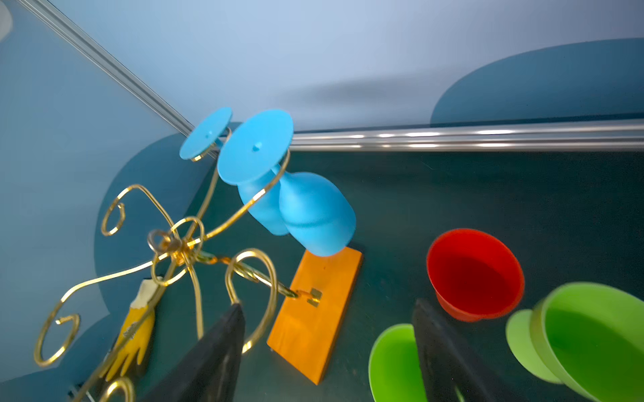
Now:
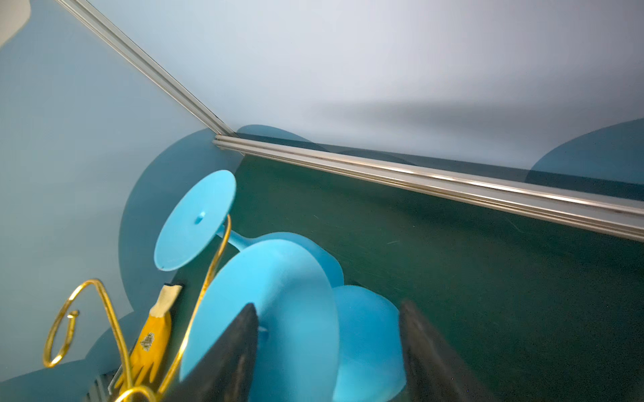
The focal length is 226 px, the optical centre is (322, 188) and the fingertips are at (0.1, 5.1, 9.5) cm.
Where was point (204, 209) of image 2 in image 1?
[210, 129]
